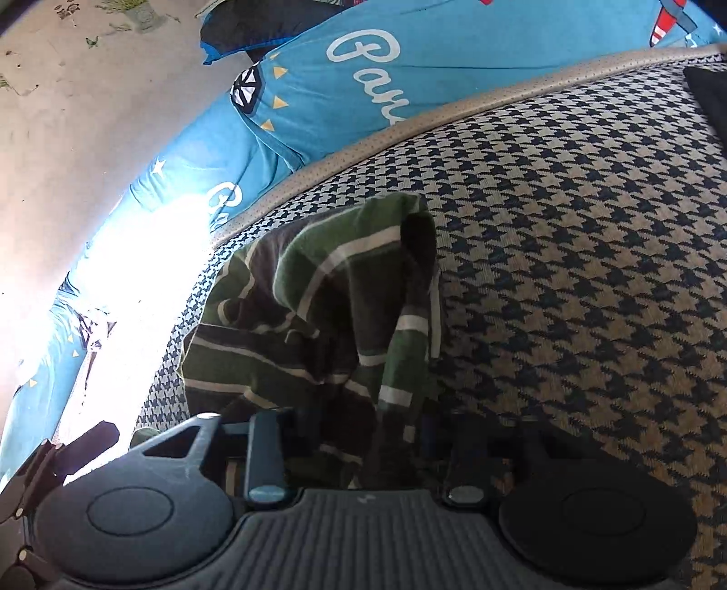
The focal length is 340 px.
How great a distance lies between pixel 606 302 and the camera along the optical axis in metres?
0.163

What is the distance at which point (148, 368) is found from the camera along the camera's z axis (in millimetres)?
415

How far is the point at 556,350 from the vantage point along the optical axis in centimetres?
16.8

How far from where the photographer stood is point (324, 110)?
1.199ft

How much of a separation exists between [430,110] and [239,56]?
141.2 centimetres

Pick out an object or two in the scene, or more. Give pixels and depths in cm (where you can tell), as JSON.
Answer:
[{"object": "houndstooth bed cover", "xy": [567, 250], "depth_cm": 19.2}, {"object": "dark garment", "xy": [709, 91]}, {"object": "rolled blue printed quilt", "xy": [363, 68], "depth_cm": 32.7}]

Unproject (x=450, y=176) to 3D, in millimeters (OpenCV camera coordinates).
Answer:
(76, -125, 280)

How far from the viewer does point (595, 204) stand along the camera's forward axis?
7.59 inches

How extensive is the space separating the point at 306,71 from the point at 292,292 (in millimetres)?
346

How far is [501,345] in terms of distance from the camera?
0.188 meters

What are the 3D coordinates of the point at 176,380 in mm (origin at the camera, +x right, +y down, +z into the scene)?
(-230, 80, 361)

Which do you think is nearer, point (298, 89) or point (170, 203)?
point (298, 89)

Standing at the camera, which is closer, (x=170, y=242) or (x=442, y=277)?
(x=442, y=277)

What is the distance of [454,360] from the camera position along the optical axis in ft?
0.658

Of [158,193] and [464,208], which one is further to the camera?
[158,193]

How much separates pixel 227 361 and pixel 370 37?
15.19 inches

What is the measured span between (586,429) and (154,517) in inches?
6.94

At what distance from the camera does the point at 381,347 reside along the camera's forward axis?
5.25 inches
